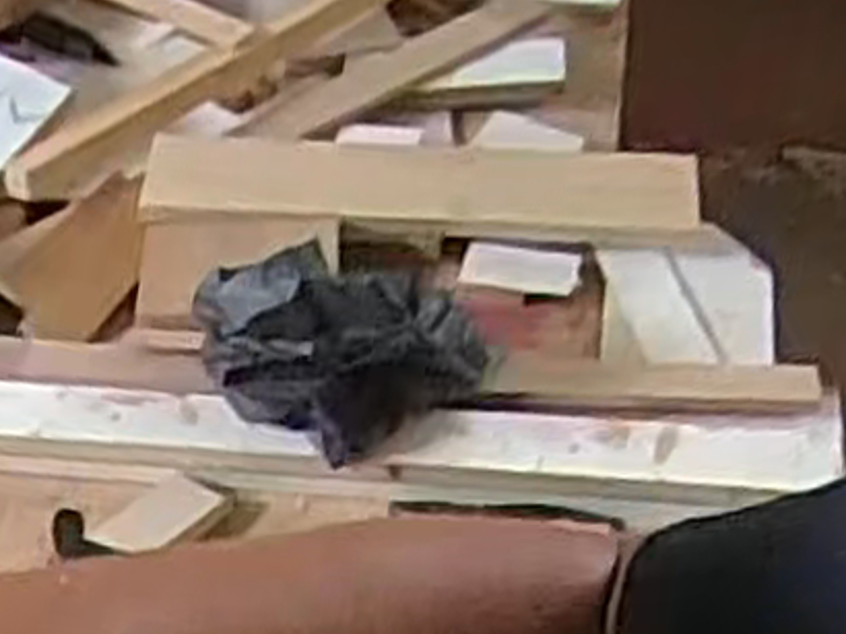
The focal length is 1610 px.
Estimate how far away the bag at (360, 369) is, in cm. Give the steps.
Opposite edges: (202, 354), (491, 356)
Physical size: about 18.8 cm
Apparent size = sqrt((491 - 202)^2 + (356 - 354)^2) = 289 px
Distance from the camera = focal length * physical size / apparent size = 1610 * 18.8 / 289 = 104.7 cm
